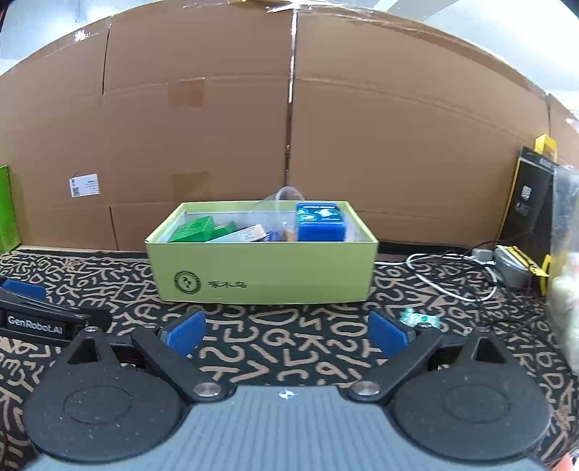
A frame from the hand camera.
Compared to pixel (157, 35), how much farther from the lens is the grey adapter at (510, 268)? In inches, please. Just the number. -> 1.8
distance from camera to pixel (409, 266)? In inches, please. Just the number. -> 15.9
Compute the norm of the vector from the grey adapter at (510, 268) to pixel (409, 266). In inches, please. Just the number. -> 7.8
